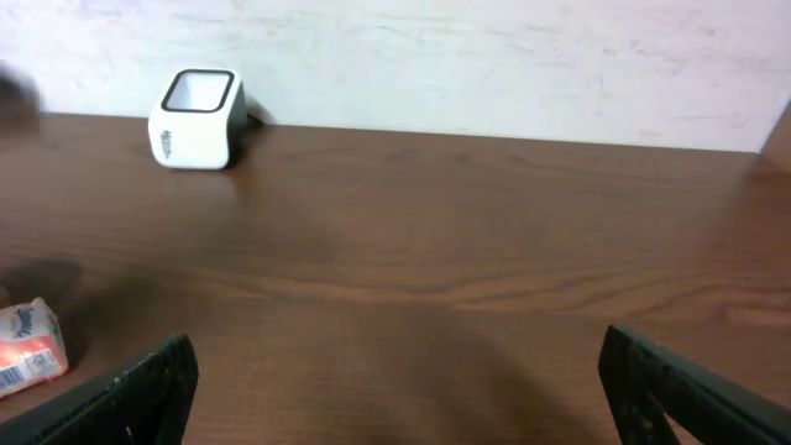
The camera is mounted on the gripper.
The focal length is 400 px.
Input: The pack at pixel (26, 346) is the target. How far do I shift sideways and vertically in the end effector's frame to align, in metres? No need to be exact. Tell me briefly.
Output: The gripper should go 0.22 m left and 0.09 m down.
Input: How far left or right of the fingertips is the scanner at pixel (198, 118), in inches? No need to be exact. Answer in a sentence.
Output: Centering the tool tip on the scanner at pixel (198, 118) calls for a sideways translation of 8 in left.
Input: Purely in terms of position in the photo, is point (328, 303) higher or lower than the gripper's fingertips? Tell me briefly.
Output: In the photo, point (328, 303) appears higher than the gripper's fingertips.
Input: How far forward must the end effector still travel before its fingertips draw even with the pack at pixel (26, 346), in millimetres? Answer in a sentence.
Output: Measured along the approach axis, the fingertips are short of the pack at pixel (26, 346) by 109 mm.
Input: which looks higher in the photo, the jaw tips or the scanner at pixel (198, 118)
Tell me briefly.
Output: The scanner at pixel (198, 118) is higher in the photo.
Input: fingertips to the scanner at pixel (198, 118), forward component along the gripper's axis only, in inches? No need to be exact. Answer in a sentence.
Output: The forward distance from the fingertips along the gripper's axis to the scanner at pixel (198, 118) is 15 in.
